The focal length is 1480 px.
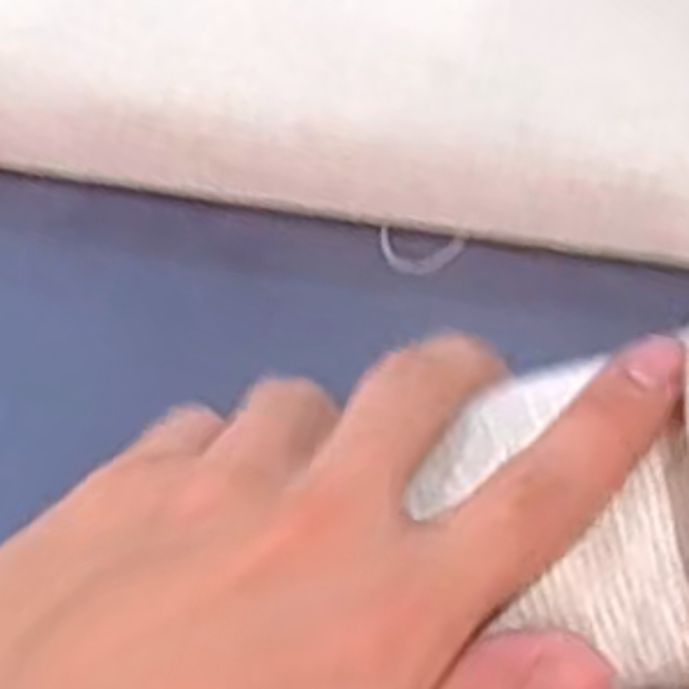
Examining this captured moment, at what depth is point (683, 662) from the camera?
0.934 ft

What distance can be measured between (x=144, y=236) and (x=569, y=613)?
0.596 meters

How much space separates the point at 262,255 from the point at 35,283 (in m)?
0.130

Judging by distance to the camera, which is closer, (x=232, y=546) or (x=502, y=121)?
(x=232, y=546)

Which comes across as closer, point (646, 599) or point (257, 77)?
point (646, 599)

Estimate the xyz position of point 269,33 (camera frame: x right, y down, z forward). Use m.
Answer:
(-0.042, -0.173, 0.815)

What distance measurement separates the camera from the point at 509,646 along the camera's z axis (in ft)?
0.899

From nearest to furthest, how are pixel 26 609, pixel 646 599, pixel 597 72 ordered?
pixel 26 609, pixel 646 599, pixel 597 72

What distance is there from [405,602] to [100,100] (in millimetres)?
591

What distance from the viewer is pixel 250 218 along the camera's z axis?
0.854 meters

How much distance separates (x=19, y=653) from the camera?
0.251m

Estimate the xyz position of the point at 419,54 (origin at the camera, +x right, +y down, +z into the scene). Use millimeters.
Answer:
(41, -160, 808)

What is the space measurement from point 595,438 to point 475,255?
0.542 meters

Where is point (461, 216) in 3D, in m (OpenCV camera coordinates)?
(0.064, -0.070, 0.803)

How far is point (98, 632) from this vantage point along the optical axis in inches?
10.01

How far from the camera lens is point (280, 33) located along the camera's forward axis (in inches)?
32.06

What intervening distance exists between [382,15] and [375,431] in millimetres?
554

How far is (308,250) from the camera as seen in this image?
0.839 m

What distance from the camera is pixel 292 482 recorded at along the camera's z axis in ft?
0.937

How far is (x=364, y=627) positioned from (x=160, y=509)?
1.71 inches

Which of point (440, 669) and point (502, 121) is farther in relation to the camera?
point (502, 121)

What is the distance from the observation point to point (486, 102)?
797 millimetres

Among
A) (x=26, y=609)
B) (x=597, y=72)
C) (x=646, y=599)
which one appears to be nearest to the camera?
(x=26, y=609)
